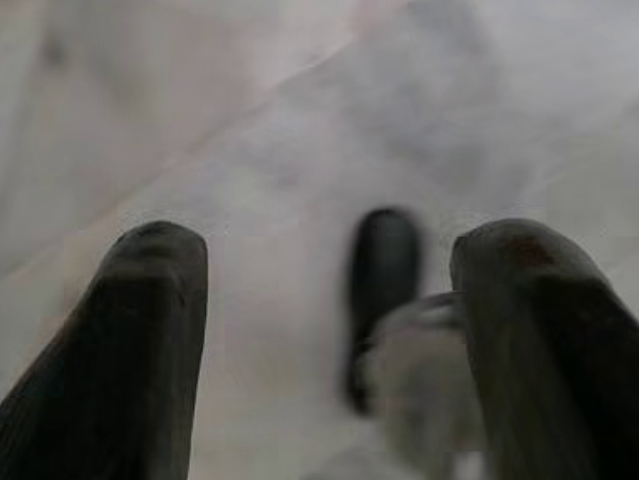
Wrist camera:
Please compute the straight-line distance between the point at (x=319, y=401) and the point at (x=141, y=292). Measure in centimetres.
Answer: The point at (x=141, y=292) lies at a distance from the point at (x=319, y=401) of about 58.3 centimetres.
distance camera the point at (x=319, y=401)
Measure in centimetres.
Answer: The depth of the point at (x=319, y=401) is 63.8 centimetres.
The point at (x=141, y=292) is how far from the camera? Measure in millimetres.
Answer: The point at (x=141, y=292) is at a depth of 73 millimetres.
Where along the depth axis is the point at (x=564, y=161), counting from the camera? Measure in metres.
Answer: The z-distance from the camera to the point at (x=564, y=161) is 0.621 metres.
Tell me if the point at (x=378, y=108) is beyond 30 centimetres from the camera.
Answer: yes
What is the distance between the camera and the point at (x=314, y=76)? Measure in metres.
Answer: The camera is separated from the point at (x=314, y=76) by 0.600 metres.
